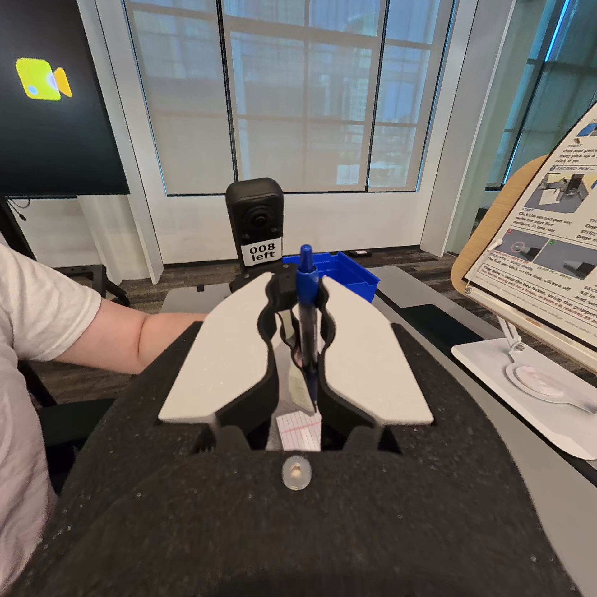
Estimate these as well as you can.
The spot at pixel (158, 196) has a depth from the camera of 2.43 m.
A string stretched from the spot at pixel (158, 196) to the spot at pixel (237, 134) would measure 0.97 m.
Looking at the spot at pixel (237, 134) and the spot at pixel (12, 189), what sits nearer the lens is the spot at pixel (12, 189).
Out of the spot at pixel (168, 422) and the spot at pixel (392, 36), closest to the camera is the spot at pixel (168, 422).
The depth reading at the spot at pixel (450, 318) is 0.60 m.
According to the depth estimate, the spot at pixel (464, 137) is 2.70 m from the camera.
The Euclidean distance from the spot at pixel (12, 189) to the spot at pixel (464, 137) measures 3.71 m.
